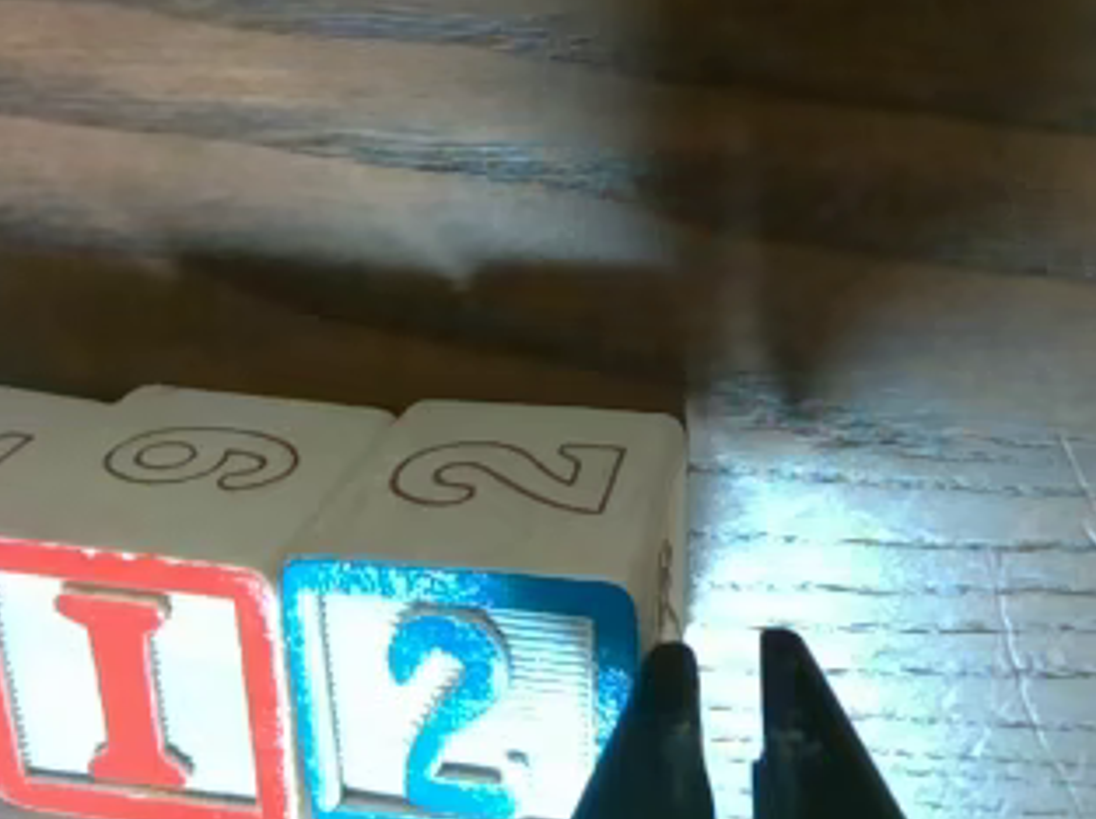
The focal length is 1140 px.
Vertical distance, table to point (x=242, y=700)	0.030 metres
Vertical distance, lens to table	0.104 metres
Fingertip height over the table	0.028 metres
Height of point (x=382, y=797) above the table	0.030 metres
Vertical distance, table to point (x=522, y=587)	0.029 metres
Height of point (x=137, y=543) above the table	0.028 metres
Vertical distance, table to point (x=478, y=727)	0.029 metres
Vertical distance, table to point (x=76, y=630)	0.030 metres
